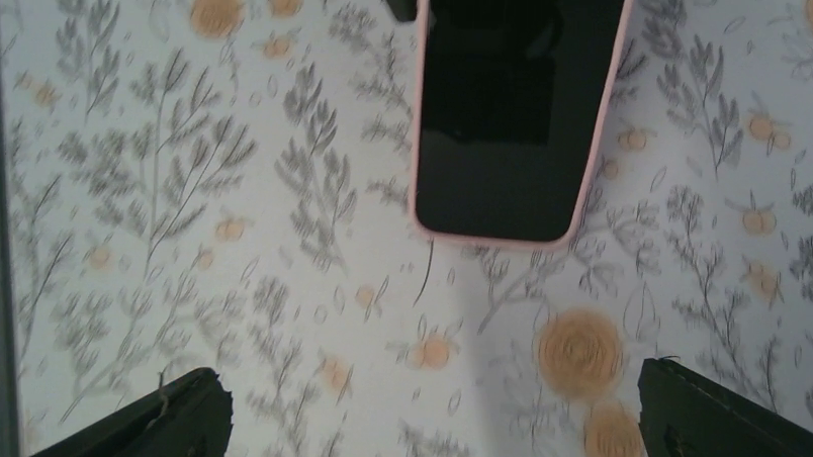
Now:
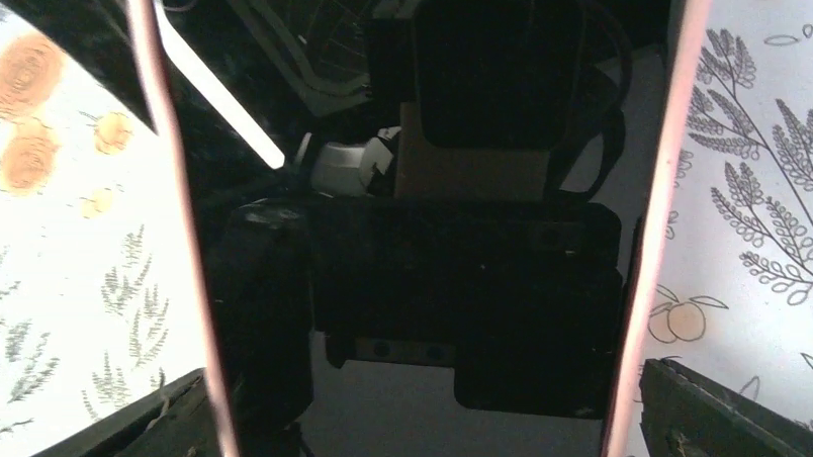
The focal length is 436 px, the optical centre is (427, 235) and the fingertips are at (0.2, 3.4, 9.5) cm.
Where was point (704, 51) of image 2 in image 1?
[663, 3]
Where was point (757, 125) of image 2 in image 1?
[683, 46]
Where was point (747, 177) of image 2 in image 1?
[674, 73]
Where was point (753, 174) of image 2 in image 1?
[677, 72]
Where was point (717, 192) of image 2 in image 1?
[659, 79]
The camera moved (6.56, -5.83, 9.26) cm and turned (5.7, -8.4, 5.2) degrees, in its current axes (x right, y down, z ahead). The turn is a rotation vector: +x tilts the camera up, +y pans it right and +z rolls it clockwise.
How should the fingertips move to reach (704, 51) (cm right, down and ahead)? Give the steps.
Same point in image 1: (663, 3)
Lens distortion: small, but the shift is too small to rely on once the turn is undone
Estimated depth ~ 12.2 cm
Right of the camera ~ 7.9 cm
Down from the camera ~ -5.2 cm
From the fingertips = (right, down, depth) - fingertips = (7.9, -5.2, 12.2) - (0.2, 3.4, 9.5) = (7.7, -8.6, 2.7) cm
Between the fingers? no
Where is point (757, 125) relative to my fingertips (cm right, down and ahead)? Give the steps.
Same point in image 1: (683, 46)
Lens distortion: small
Corrected for the turn = (683, 46) rotated by (-5.7, 8.4, -5.2) degrees = (746, 53)
Disparity in y = 53 - 125 = -72 px
Pixels from centre = 53 - 235 = -182 px
Depth = (focal length * move down - pixels from centre * move ahead) / disparity = (436 * (-5.83) - (-182) * 9.26) / (-72) = (-2541.88 - (-1685.32)) / (-72) = -856.56 / (-72) = 11.9 cm
Right of the camera ~ 9.2 cm
Down from the camera ~ -3.0 cm
From the fingertips = (right, down, depth) - fingertips = (9.2, -3.0, 11.9) - (0.2, 3.4, 9.5) = (9.0, -6.4, 2.4) cm
Between the fingers? no
